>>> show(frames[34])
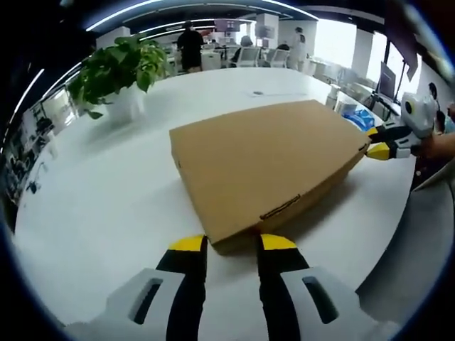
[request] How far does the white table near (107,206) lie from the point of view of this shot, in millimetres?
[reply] 198 millimeters.
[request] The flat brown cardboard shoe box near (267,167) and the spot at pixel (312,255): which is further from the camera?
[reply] The spot at pixel (312,255).
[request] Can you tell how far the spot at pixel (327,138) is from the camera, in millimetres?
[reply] 163 millimeters.
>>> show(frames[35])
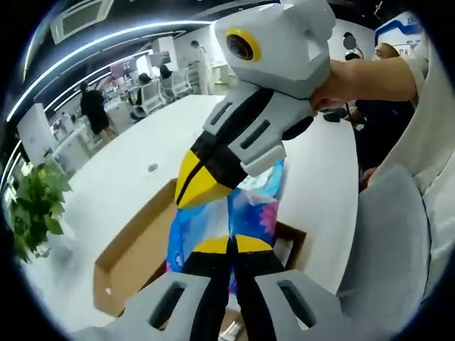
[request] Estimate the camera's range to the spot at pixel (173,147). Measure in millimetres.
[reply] 533 millimeters.
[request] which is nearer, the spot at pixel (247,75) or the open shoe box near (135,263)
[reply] The spot at pixel (247,75).
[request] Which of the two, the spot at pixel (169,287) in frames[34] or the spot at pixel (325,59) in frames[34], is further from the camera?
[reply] The spot at pixel (325,59) in frames[34].
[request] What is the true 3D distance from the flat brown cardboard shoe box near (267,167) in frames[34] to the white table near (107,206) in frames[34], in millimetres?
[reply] 280 millimeters.
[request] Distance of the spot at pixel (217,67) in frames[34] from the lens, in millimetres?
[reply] 2550 millimeters.
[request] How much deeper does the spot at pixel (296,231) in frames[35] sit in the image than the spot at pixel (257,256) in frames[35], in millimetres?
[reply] 113 millimeters.
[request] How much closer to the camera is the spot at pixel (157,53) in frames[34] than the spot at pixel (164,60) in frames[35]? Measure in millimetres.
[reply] 2262 millimeters.
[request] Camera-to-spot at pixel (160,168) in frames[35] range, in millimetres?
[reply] 452 millimeters.
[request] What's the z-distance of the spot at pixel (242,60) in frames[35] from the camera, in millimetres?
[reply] 87 millimeters.
